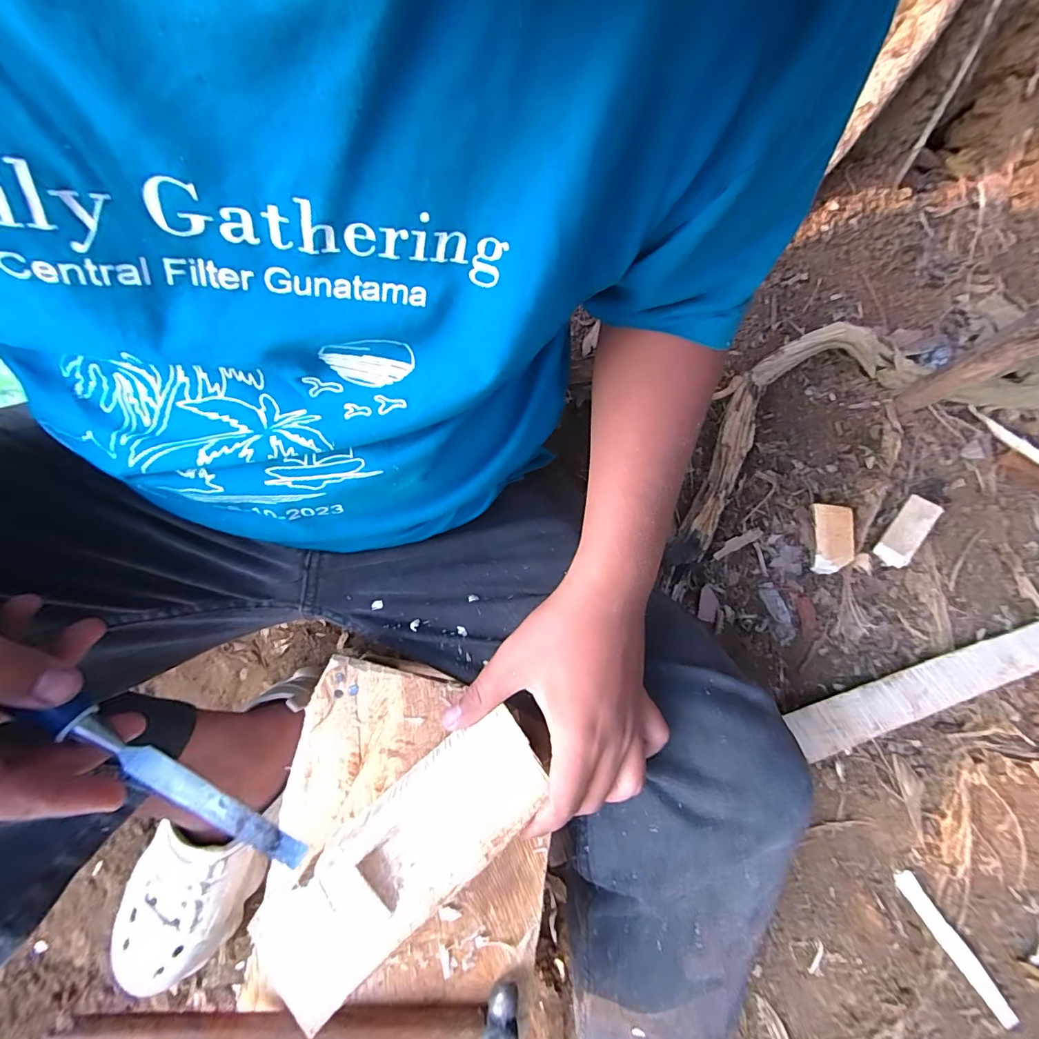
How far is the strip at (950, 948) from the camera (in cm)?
51.6
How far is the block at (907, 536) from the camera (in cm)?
60.5
